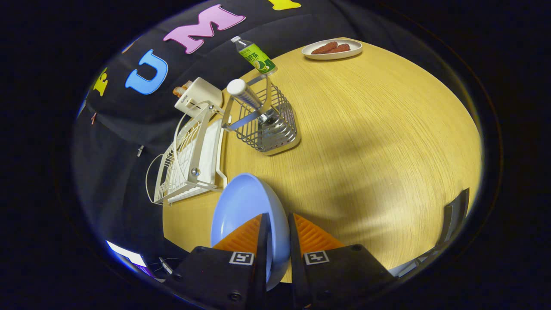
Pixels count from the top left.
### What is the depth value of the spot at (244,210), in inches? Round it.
8 inches

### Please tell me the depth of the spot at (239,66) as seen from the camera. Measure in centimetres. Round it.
53 centimetres

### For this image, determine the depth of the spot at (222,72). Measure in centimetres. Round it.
54 centimetres

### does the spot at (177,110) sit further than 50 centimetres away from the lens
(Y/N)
Y

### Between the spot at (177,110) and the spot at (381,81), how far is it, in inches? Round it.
39 inches

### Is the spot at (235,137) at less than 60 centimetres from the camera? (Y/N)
Y

